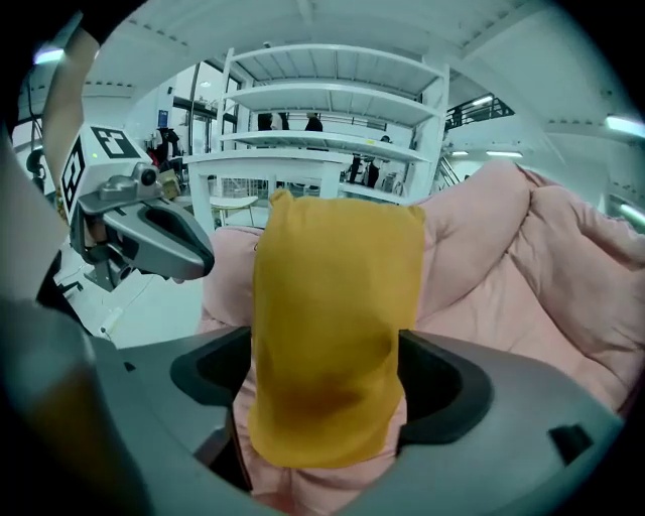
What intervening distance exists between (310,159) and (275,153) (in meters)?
0.106

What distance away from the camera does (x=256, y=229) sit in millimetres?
237

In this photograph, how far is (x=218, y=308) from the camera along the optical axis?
0.223 m

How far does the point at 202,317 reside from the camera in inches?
9.73

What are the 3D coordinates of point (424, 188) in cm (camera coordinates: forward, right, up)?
(126.4, 102.1, 66.3)

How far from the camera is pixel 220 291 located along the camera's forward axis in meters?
0.211

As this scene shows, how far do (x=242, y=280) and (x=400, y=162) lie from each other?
2.200 m

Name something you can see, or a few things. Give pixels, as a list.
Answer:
- cushion (333,303)

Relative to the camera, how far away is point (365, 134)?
5686mm

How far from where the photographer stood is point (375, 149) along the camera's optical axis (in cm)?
119.2

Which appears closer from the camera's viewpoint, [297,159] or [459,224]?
[459,224]

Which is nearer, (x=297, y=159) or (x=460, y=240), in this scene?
(x=460, y=240)

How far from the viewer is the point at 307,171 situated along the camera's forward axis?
411 millimetres

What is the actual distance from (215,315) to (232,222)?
1.626 m

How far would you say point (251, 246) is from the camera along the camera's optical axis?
208mm

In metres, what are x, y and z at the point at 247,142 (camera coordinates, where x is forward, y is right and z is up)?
(1.432, -0.866, 1.327)

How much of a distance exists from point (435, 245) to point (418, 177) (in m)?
1.638

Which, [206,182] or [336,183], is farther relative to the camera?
[206,182]
